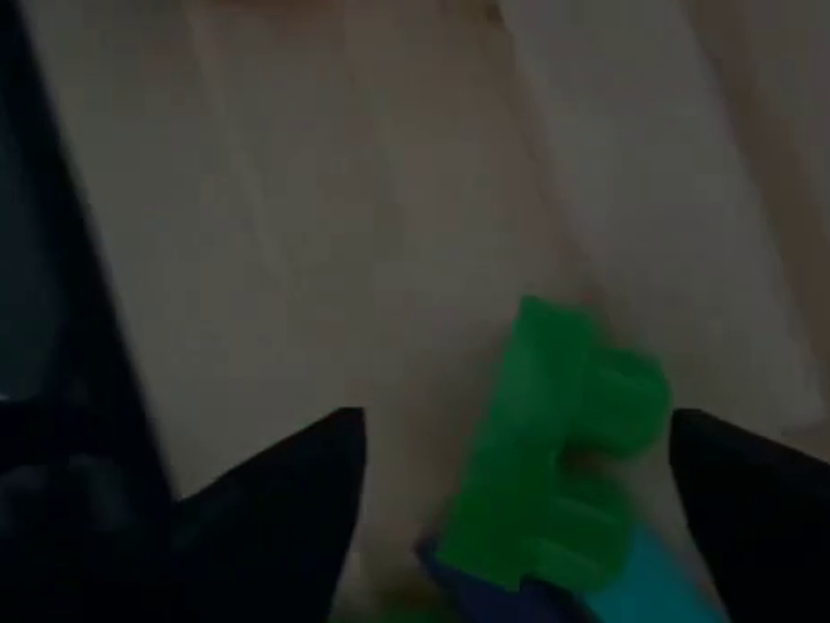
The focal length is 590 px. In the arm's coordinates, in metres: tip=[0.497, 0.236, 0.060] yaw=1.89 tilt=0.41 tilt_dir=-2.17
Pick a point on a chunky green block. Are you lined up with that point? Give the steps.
Chunky green block: pixel (540, 516)
Spot straight below the gripper: (539, 409)
Error right in the picture: about 0.001 m
Error up in the picture: about -0.022 m
Picture right, in the arm's axes = (cos(yaw), sin(yaw)) = (cos(1.89), sin(1.89)) = (-0.314, 0.949)
Picture up, in the arm's axes = (-sin(yaw), cos(yaw)) = (-0.949, -0.314)
Move = error right * picture right + error up * picture up = 0.001 * (-0.314, 0.949) + (-0.022) * (-0.949, -0.314) = (0.021, 0.008) m
Goal = tip + move = (0.497, 0.236) + (0.021, 0.008) = (0.518, 0.244) m
Length of the move = sqrt(0.021^2 + 0.008^2) = 0.022 m
Lined up (within 0.02 m)? 0.022 >= 0.02, so no
